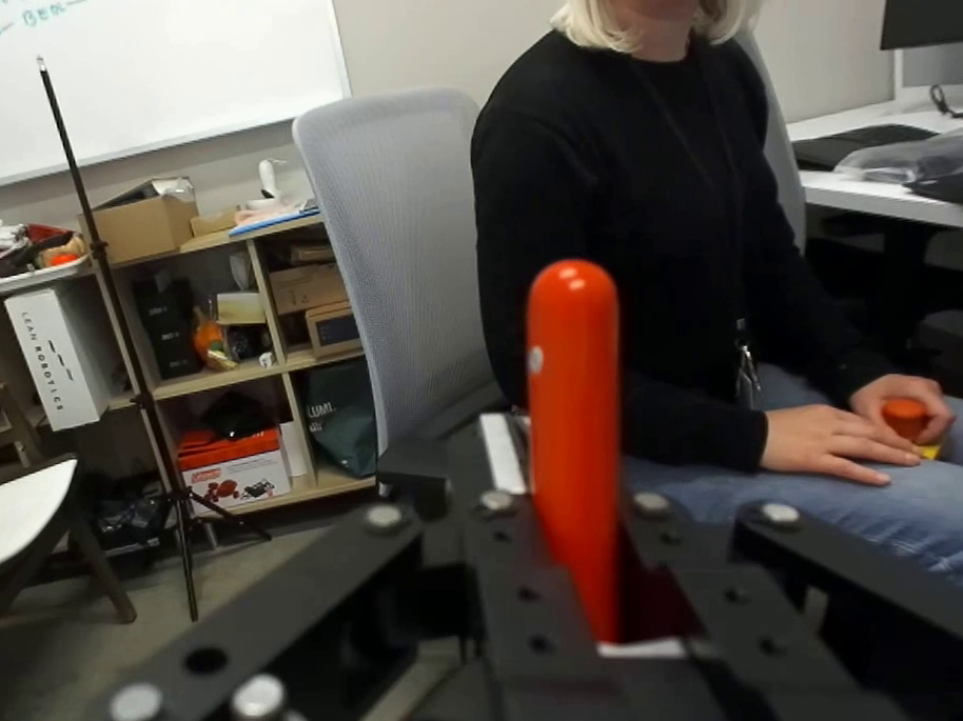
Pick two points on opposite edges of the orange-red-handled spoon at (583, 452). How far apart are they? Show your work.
Physical size ≈ 1.4 cm
Opposite edges: (530, 452), (620, 452)
Apparent size = 620 - 530 = 90 px
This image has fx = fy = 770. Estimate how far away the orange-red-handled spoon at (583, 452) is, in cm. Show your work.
Depth = focal length × physical size / apparent size = 770 × 1.4 / 90 = 12.0 cm
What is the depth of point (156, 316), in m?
2.048
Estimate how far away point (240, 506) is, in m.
2.248
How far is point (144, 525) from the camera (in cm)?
222.0
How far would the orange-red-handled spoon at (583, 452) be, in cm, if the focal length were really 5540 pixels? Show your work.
Depth = focal length × physical size / apparent size = 5540 × 1.4 / 90 = 86.2 cm
